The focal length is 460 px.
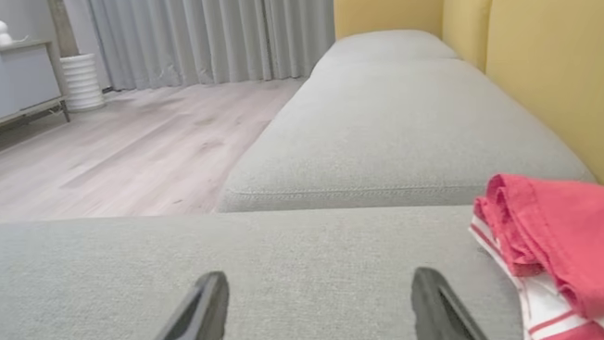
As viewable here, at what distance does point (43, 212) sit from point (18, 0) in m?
2.171

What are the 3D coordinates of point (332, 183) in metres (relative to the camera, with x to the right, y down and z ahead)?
(0.043, 0.020, 0.653)

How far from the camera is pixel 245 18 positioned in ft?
12.548

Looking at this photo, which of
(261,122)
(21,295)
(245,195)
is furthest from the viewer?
(261,122)

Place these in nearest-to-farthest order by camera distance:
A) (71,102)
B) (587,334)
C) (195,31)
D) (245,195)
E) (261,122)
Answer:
(587,334), (245,195), (261,122), (71,102), (195,31)

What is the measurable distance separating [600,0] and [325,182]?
0.500 metres

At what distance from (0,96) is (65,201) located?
1210mm

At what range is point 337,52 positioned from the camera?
209.9cm

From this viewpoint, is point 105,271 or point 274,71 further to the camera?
point 274,71

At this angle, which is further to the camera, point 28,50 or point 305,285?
point 28,50

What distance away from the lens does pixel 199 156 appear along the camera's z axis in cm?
206.2

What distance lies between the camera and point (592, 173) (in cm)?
64.2

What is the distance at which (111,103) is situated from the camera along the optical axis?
3.636 meters

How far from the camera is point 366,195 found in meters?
0.633

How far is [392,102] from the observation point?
0.964 meters

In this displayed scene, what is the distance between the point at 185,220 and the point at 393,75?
0.925 meters

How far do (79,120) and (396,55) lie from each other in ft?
7.320

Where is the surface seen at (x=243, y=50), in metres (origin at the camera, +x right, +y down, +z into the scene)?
(-0.472, -0.946, 3.906)

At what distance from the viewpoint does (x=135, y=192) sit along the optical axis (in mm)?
1701

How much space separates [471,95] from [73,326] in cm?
88.4

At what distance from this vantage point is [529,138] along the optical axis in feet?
2.325

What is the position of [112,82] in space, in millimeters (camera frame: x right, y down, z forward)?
(-1643, -741, 4173)

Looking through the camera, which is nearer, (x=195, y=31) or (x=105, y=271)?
(x=105, y=271)
